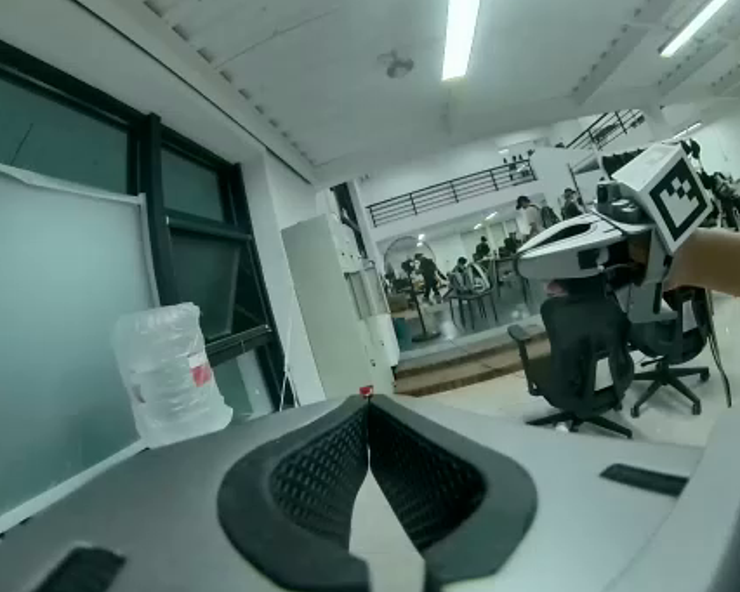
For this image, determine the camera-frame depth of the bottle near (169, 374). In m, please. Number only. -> 0.61
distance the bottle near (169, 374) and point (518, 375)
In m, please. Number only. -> 2.56
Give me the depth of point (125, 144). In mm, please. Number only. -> 1018
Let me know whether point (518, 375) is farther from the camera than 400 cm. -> no
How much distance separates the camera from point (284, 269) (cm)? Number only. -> 197
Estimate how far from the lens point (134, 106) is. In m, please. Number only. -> 0.93
